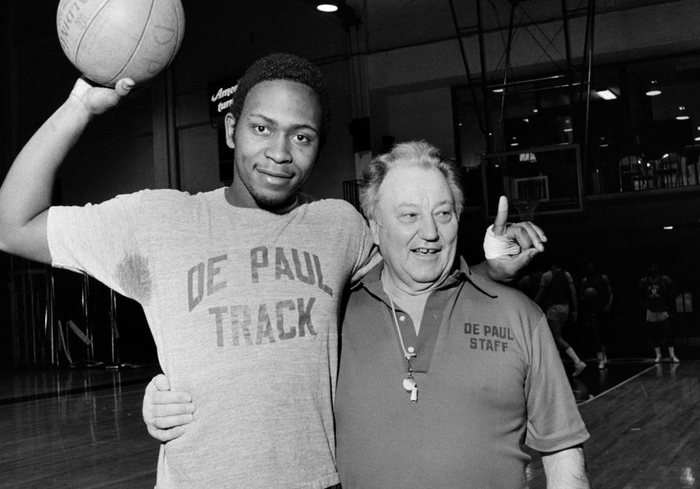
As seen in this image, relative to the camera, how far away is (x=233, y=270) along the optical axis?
1.52 m

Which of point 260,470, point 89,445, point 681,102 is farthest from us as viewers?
point 681,102

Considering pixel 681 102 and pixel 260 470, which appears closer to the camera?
pixel 260 470

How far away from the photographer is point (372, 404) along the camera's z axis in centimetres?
153

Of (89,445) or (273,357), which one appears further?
(89,445)

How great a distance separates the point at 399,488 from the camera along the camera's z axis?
58.3 inches

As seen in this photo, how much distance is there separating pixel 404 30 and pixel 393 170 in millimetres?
13956

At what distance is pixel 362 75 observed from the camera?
15.3 m

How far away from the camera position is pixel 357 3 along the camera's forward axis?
15.3 m

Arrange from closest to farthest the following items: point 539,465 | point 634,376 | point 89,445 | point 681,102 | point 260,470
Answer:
point 260,470 → point 539,465 → point 89,445 → point 634,376 → point 681,102

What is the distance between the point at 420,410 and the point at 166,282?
1.70 feet

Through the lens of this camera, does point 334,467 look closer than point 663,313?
Yes

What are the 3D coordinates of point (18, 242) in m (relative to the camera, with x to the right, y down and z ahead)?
(-0.59, 0.00, 1.45)

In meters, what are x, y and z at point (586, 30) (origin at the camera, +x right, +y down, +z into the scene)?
(3.60, -3.27, 12.68)

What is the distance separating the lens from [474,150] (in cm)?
1562

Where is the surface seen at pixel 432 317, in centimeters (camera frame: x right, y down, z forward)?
(15, 14, 156)

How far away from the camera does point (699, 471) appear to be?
535 centimetres

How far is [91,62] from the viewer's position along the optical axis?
1.64 meters

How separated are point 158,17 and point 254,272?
0.66 metres

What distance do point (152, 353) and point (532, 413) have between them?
611 inches

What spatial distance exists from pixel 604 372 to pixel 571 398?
10809mm

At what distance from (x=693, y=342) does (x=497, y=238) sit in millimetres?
14676

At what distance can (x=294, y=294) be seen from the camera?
5.05 ft
